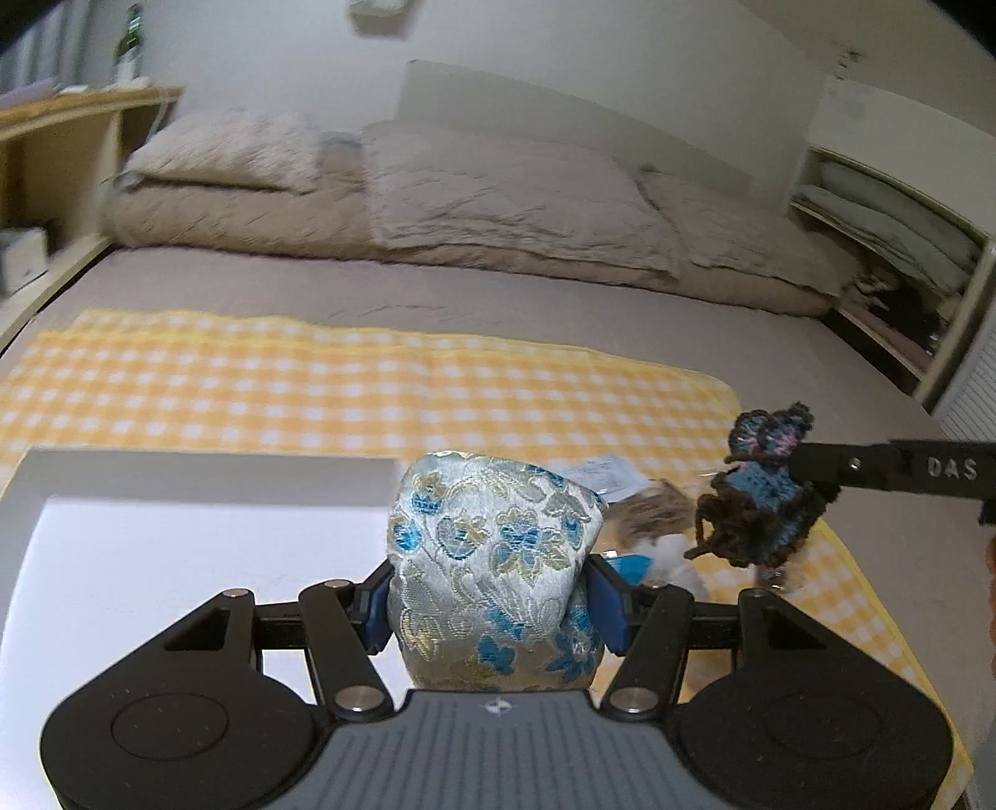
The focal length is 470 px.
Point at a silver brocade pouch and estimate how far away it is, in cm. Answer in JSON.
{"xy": [498, 554], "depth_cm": 11.5}
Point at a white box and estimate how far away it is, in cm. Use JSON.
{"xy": [186, 554], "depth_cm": 26.6}
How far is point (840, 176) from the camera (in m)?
1.078
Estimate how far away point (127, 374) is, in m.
0.374
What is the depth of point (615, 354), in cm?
67.4
